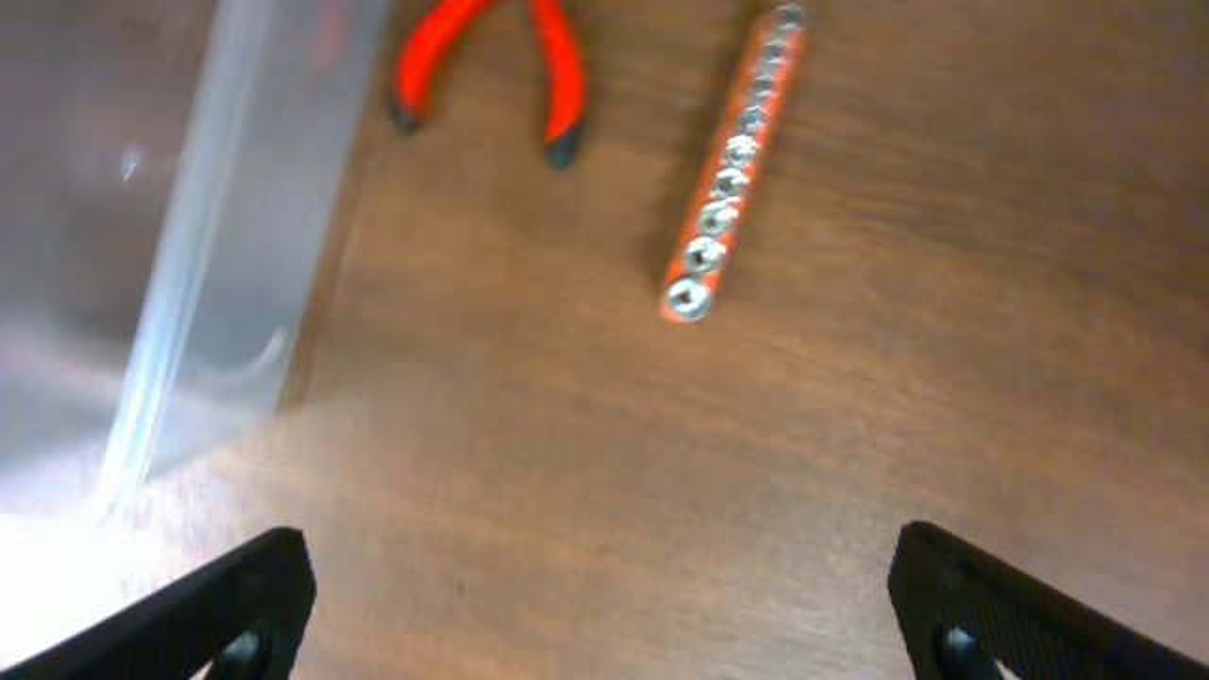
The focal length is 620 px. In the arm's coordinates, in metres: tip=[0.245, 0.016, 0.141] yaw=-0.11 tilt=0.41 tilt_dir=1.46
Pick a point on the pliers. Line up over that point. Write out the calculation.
Pliers: at (439, 31)
Going straight down, the gripper lands at: (604, 407)
Offset right in the image: about -0.062 m
Offset up in the image: about 0.140 m
Image right, in the arm's axes = (cos(yaw), sin(yaw)) = (cos(-0.11), sin(-0.11)) = (0.994, -0.110)
Image up, in the arm's axes = (-sin(yaw), cos(yaw)) = (0.110, 0.994)
Move = offset right * image right + offset up * image up = -0.062 * (0.994, -0.110) + 0.140 * (0.110, 0.994) = (-0.046, 0.146) m
Goal = tip + move = (0.245, 0.016) + (-0.046, 0.146) = (0.199, 0.162) m
Length of the move = sqrt((-0.046)^2 + 0.146^2) = 0.153 m
Lined up to begin with (within 0.02 m)? 0.153 >= 0.02, so no
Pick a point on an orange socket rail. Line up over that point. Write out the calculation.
Orange socket rail: at (775, 48)
Going straight down, the gripper lands at: (604, 407)
Offset right in the image: about 0.062 m
Offset up in the image: about 0.137 m
Image right, in the arm's axes = (cos(yaw), sin(yaw)) = (cos(-0.11), sin(-0.11)) = (0.994, -0.110)
Image up, in the arm's axes = (-sin(yaw), cos(yaw)) = (0.110, 0.994)
Move = offset right * image right + offset up * image up = 0.062 * (0.994, -0.110) + 0.137 * (0.110, 0.994) = (0.077, 0.129) m
Goal = tip + move = (0.245, 0.016) + (0.077, 0.129) = (0.322, 0.145) m
Length of the move = sqrt(0.077^2 + 0.129^2) = 0.150 m
Lined up to begin with (within 0.02 m)? 0.150 >= 0.02, so no
